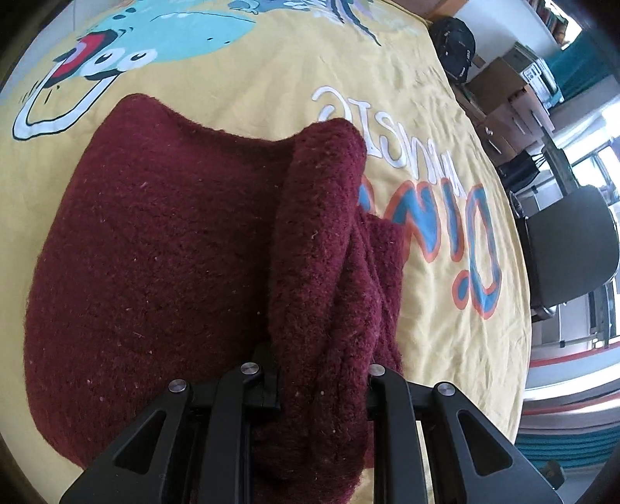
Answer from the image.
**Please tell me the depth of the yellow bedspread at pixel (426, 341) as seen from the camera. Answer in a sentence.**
The picture puts the yellow bedspread at pixel (426, 341) at a depth of 0.208 m.

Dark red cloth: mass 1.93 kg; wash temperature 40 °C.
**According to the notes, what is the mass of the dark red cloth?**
The dark red cloth has a mass of 1.93 kg.

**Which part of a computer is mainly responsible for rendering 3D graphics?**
The graphics processor (GPU)

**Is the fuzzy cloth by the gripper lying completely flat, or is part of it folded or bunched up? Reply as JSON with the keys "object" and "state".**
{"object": "fuzzy cloth", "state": "partly folded or bunched up"}

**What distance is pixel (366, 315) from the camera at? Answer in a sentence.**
From where the picture was taken, pixel (366, 315) is about 0.087 m away.

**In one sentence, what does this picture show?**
A black two-fingered gripper is at a dark red fuzzy cloth lying on a yellow printed fabric, with a chair and other furniture off to the right.

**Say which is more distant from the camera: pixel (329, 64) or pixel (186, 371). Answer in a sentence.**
Ranking pixel (329, 64) and pixel (186, 371) by depth, the farther comes out as pixel (329, 64).

